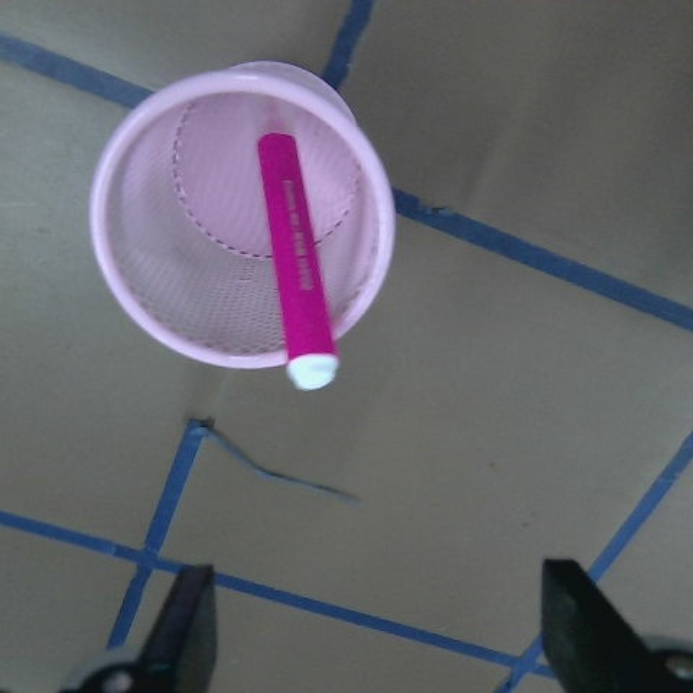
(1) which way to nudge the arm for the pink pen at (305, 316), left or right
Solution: Left.
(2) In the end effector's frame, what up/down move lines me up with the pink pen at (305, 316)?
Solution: 0.063 m up.
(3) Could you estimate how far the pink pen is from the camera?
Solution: 0.198 m.
